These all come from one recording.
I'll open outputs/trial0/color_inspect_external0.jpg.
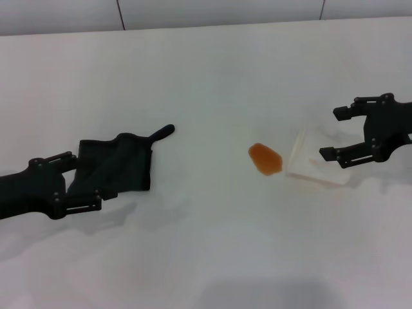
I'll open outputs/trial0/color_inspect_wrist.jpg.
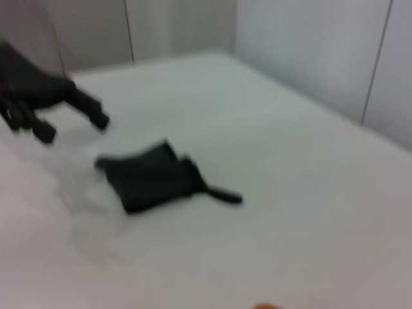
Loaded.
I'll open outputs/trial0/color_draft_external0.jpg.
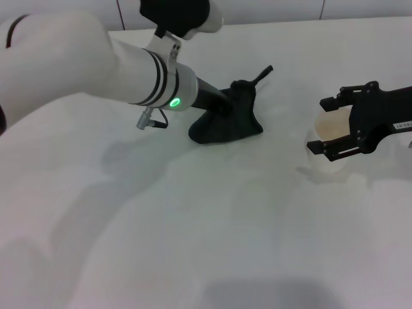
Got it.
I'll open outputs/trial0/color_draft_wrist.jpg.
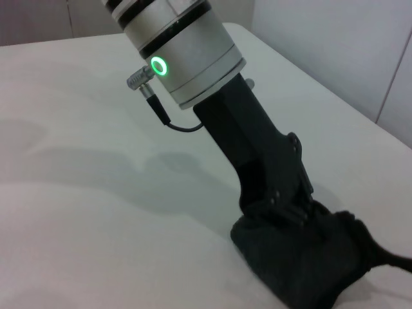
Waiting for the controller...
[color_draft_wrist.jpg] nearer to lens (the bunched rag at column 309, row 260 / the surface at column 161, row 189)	the bunched rag at column 309, row 260
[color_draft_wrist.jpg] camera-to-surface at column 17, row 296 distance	31.2 cm
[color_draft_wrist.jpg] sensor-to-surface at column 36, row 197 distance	39.6 cm
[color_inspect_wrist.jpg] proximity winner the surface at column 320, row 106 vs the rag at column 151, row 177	the rag at column 151, row 177
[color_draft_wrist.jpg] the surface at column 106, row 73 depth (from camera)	60.6 cm
